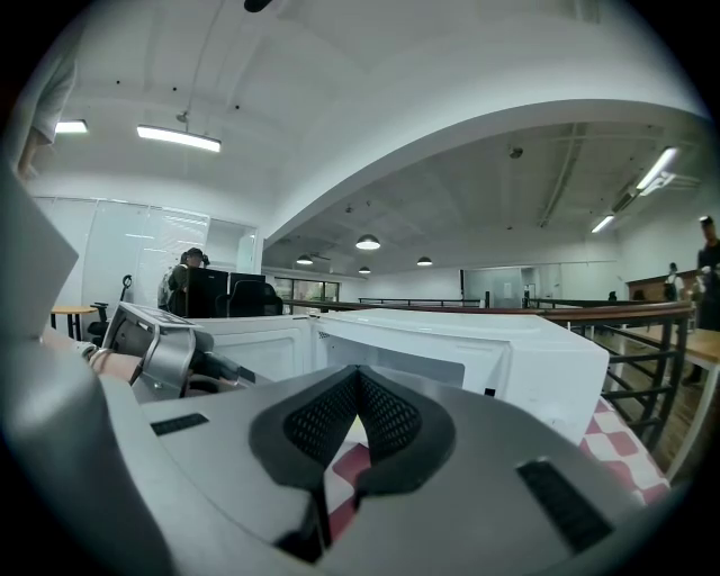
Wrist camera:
> Tell me how far it is between the surface at (261,242) and the microwave located at (484,351).
a) 5.89 meters b) 3.65 meters
b)
> Tell me how far it is between the surface at (303,207) and the surface at (343,149).
a) 6.50 meters b) 1.70 meters c) 3.32 meters d) 0.87 meters
d)
> Tell me how far it is between the surface at (416,151) and the surface at (276,327).
a) 1.46 meters b) 0.83 meters
a)
